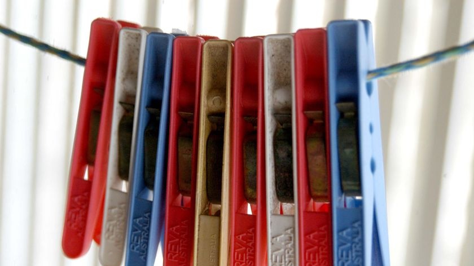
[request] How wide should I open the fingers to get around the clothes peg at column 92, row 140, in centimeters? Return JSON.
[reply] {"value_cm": 1}
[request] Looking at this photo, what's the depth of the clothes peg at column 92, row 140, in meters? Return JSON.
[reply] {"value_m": 0.25}
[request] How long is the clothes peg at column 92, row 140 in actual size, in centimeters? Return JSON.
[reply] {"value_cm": 7}
